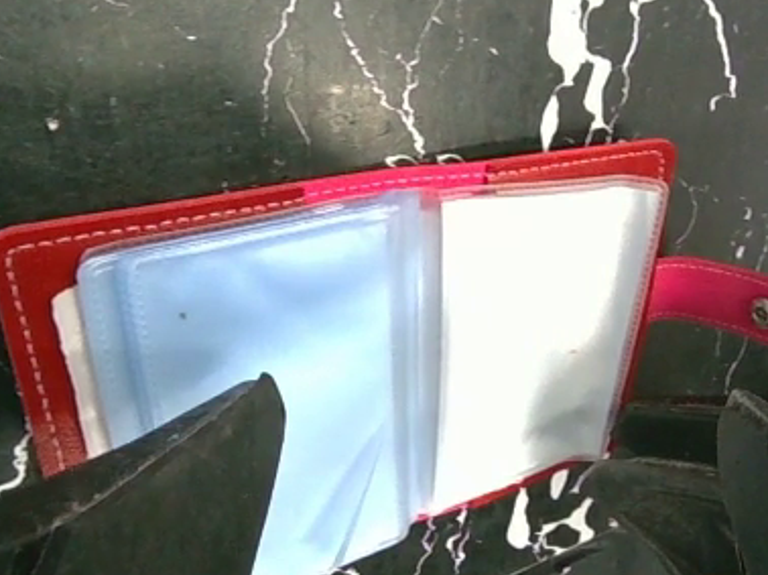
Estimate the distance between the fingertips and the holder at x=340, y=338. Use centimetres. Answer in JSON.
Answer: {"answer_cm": 4}
